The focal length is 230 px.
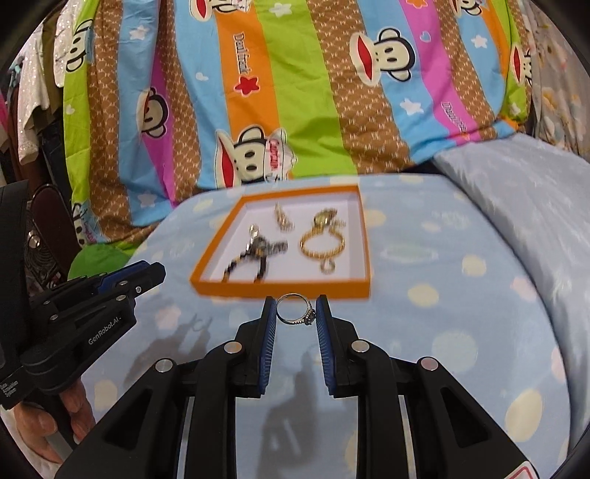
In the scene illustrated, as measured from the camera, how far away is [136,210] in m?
0.57

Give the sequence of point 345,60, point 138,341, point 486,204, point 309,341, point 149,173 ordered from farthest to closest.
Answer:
point 149,173 > point 345,60 > point 486,204 > point 138,341 > point 309,341

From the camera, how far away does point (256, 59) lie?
1.522ft

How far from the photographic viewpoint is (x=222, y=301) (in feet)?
0.85

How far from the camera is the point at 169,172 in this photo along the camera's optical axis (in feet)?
1.99

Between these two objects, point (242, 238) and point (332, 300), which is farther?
point (242, 238)

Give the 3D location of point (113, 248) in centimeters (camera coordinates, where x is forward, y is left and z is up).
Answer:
(50.6, 53.2, -0.3)

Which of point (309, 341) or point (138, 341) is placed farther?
point (138, 341)

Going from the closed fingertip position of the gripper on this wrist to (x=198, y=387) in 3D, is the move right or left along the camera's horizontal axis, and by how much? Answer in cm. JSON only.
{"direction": "left", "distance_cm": 3.1}

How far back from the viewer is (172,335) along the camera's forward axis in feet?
0.76

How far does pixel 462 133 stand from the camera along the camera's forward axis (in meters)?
0.42

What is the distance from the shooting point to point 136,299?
29.0 centimetres

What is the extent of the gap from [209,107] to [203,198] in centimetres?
25.1

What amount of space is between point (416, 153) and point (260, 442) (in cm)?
55.9

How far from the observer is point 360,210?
1.095 ft

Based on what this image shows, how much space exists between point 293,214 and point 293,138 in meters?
0.26

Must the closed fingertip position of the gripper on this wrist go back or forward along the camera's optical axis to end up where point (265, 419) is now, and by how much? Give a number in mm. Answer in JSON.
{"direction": "forward", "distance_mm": 21}

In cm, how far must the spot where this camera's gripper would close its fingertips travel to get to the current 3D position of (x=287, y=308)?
11.0

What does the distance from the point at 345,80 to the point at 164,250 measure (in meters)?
0.58

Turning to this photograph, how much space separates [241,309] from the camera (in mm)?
247

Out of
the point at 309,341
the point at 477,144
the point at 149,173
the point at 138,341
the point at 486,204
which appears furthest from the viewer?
the point at 149,173

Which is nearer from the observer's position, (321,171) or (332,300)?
(332,300)

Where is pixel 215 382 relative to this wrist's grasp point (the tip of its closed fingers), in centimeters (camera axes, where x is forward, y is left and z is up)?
(-7.0, 2.6, -0.5)

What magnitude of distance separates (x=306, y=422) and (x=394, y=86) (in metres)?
0.70

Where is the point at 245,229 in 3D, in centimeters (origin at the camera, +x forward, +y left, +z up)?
(37.0, 8.5, 3.0)

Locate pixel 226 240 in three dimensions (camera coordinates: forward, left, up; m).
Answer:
(0.345, 0.108, 0.012)

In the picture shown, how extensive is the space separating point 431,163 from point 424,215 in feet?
0.71
